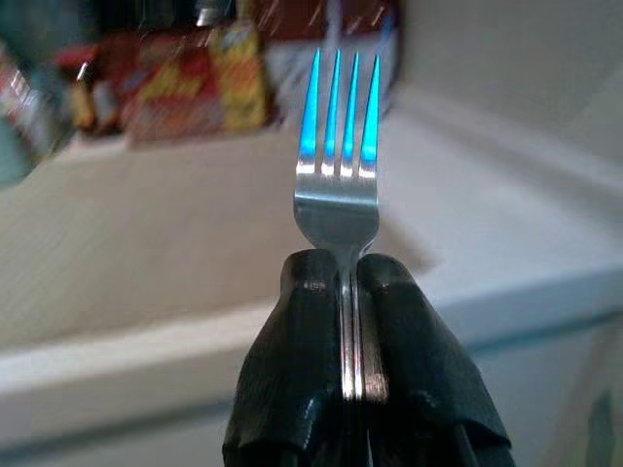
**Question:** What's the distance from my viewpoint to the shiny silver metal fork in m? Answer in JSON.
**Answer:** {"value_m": 0.121}

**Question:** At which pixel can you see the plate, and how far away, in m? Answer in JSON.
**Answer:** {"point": null, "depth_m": null}

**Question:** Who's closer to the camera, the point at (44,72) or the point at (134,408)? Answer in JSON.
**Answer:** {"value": "point at (134,408)"}

